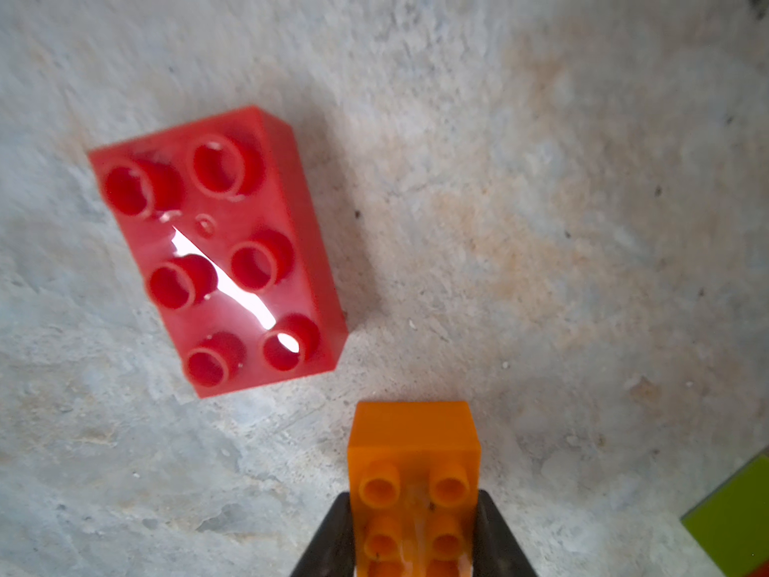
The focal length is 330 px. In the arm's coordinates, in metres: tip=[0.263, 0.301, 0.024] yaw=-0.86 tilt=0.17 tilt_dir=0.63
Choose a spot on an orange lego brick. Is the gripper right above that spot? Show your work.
Orange lego brick: at (412, 454)
Going straight down, the gripper lands at: (410, 505)
Offset right in the picture: about 0.000 m
Offset up in the picture: about 0.025 m
Picture right, in the arm's axes = (cos(yaw), sin(yaw)) = (cos(-0.86), sin(-0.86)) = (0.652, -0.758)
Picture up, in the arm's axes = (-sin(yaw), cos(yaw)) = (0.758, 0.652)
Move = offset right * picture right + offset up * picture up = 0.000 * (0.652, -0.758) + 0.025 * (0.758, 0.652) = (0.019, 0.016) m
Target = tip + move = (0.263, 0.301) + (0.019, 0.016) = (0.282, 0.317) m
Distance to move = sqrt(0.019^2 + 0.016^2) = 0.025 m
Lined up (within 0.02 m)? 0.025 >= 0.02, so no
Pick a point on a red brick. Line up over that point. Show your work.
Red brick: at (219, 253)
Going straight down, the gripper lands at: (410, 505)
Offset right in the picture: about -0.037 m
Offset up in the picture: about 0.067 m
Picture right, in the arm's axes = (cos(yaw), sin(yaw)) = (cos(-0.86), sin(-0.86)) = (0.652, -0.758)
Picture up, in the arm's axes = (-sin(yaw), cos(yaw)) = (0.758, 0.652)
Move = offset right * picture right + offset up * picture up = -0.037 * (0.652, -0.758) + 0.067 * (0.758, 0.652) = (0.027, 0.072) m
Target = tip + move = (0.263, 0.301) + (0.027, 0.072) = (0.290, 0.373) m
Distance to move = sqrt(0.027^2 + 0.072^2) = 0.077 m
Lined up before the move (within 0.02 m)? 0.077 >= 0.02, so no
